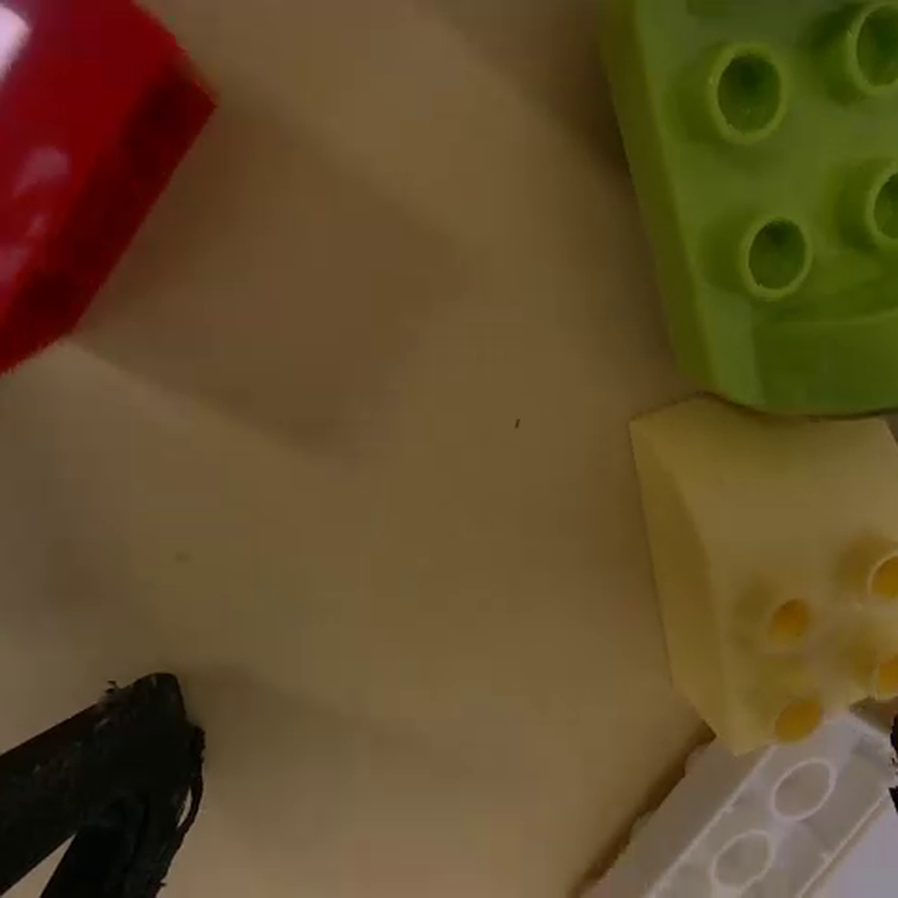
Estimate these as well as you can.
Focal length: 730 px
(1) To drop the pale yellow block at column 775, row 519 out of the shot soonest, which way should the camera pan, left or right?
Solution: left
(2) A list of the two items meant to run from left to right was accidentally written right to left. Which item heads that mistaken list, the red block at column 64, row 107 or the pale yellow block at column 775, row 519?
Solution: the pale yellow block
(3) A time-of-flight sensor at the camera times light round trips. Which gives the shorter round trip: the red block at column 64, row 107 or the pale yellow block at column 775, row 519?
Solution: the red block
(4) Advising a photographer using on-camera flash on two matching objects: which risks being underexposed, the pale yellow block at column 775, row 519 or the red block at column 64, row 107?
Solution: the pale yellow block
